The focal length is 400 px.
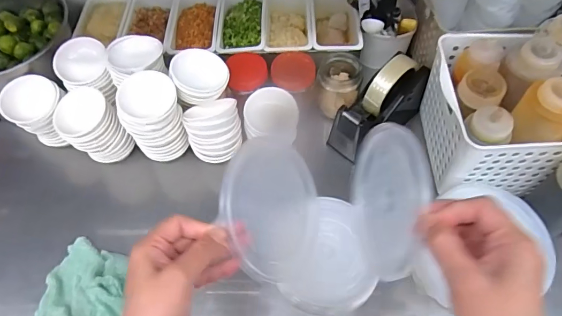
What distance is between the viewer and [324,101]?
0.593m

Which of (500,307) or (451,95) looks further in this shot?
(451,95)

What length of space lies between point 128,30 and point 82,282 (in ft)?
1.261

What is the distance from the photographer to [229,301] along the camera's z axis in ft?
1.957

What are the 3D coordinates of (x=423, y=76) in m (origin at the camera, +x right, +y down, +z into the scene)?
(0.209, -0.120, 0.580)

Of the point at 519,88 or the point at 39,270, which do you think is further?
the point at 39,270

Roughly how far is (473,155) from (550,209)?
0.120 metres

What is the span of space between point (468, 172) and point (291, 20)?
391mm

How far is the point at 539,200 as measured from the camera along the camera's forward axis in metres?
0.475

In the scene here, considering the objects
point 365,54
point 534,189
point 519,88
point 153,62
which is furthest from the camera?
point 365,54

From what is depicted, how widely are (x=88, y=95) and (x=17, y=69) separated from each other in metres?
0.114

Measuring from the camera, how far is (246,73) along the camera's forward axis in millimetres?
566

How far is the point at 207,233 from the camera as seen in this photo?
12.69 inches

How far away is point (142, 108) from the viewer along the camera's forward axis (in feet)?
1.665

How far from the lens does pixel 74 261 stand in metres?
0.514

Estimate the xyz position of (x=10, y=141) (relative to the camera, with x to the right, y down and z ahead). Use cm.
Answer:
(-42.6, -2.7, 62.2)

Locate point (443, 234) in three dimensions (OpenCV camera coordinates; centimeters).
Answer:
(10.9, 5.1, 26.3)

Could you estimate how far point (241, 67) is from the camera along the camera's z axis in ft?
1.858

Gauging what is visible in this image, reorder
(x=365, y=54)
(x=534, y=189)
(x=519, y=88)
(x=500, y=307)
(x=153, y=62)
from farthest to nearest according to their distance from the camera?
(x=365, y=54), (x=153, y=62), (x=534, y=189), (x=519, y=88), (x=500, y=307)

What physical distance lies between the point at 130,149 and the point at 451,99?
17.17 inches

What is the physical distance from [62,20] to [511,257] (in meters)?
0.663

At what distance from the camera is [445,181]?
509 mm
